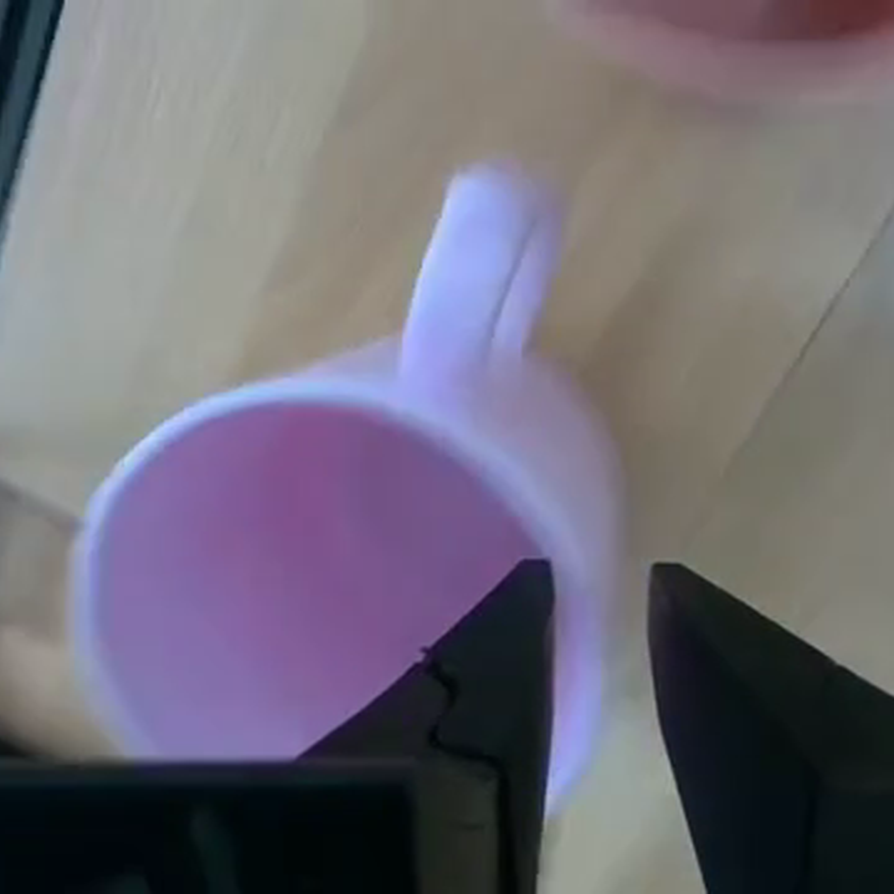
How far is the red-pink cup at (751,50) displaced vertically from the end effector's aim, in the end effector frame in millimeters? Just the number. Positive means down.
-81

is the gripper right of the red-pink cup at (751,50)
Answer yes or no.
no

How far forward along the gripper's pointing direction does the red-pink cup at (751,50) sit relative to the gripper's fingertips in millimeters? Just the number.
120

